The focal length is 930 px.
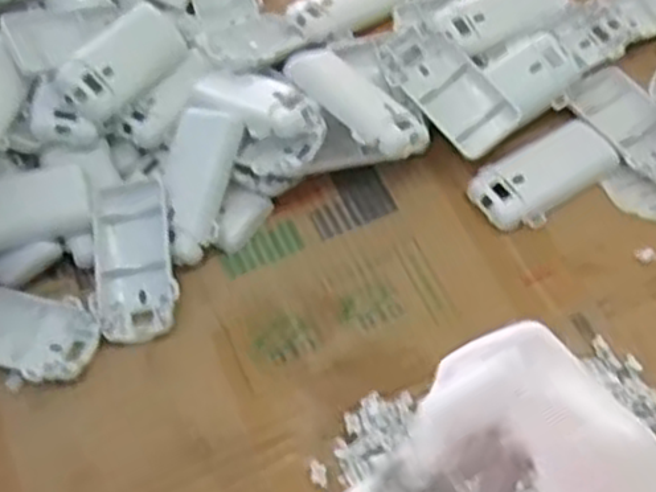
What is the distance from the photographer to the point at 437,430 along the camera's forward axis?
307 mm

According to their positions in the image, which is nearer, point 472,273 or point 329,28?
point 472,273

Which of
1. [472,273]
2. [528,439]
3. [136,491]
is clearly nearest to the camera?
[528,439]

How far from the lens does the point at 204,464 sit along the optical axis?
19.38 inches

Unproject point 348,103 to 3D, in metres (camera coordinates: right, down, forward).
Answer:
(0.012, -0.084, 0.549)

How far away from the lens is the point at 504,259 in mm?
545

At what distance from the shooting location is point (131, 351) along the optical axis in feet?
1.746

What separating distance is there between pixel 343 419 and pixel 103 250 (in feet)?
0.572

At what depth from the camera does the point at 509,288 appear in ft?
1.752

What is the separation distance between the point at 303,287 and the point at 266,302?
23 mm

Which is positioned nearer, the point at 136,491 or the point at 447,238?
the point at 136,491

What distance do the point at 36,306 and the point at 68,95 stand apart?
12.9 centimetres

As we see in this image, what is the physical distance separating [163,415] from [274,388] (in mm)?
62

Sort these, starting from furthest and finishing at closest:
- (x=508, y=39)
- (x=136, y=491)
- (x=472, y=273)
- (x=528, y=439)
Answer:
(x=508, y=39)
(x=472, y=273)
(x=136, y=491)
(x=528, y=439)

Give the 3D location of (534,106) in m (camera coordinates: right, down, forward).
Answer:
(0.129, -0.087, 0.577)

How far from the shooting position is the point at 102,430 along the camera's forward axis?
505mm

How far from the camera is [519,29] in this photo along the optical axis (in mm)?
611

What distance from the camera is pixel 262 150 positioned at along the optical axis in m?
0.566

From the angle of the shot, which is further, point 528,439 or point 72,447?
point 72,447

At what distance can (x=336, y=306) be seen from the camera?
0.538 m

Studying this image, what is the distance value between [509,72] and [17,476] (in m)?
0.369

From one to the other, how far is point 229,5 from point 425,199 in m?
0.228

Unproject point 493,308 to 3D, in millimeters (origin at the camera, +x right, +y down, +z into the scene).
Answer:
(94, 36, 528)
